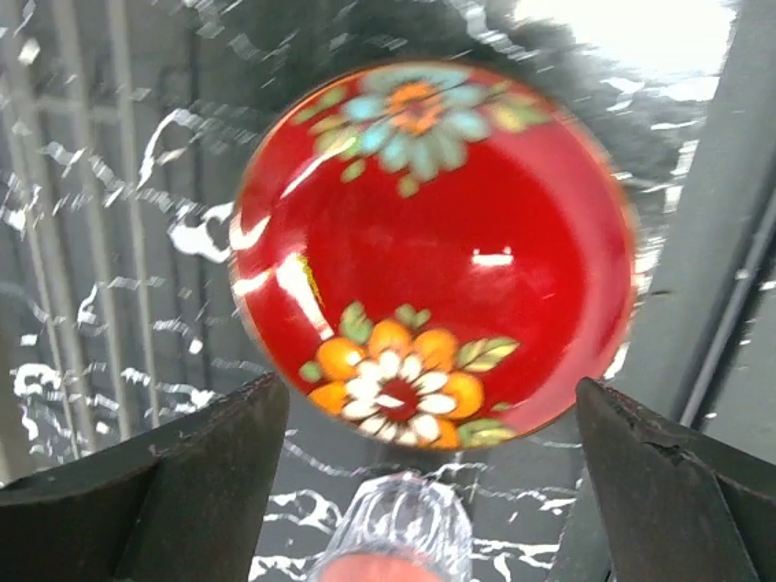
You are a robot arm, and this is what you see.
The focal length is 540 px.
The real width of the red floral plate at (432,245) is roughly 15.3 cm.
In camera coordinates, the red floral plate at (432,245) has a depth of 21.2 cm.
